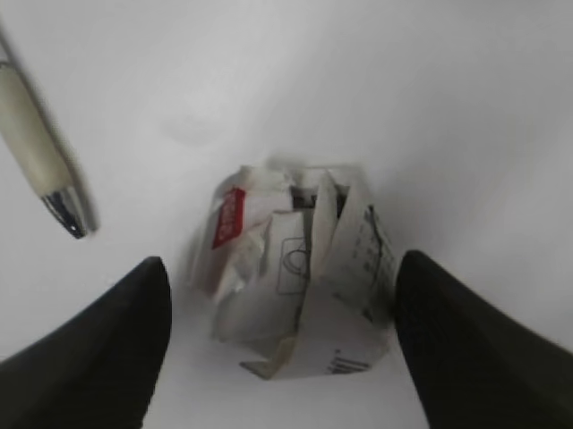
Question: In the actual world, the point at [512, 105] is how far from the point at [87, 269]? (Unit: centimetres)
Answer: 13.1 cm

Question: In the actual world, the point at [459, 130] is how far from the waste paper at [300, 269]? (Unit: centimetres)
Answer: 5.9 cm

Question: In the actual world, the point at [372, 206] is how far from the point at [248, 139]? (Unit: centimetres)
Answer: 4.0 cm

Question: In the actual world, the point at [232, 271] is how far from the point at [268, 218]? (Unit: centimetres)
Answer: 1.6 cm

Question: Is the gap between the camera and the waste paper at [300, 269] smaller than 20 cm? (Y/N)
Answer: Y

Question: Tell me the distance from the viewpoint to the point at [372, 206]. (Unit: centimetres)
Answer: 12.6 cm

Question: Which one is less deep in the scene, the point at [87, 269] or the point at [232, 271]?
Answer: The point at [232, 271]

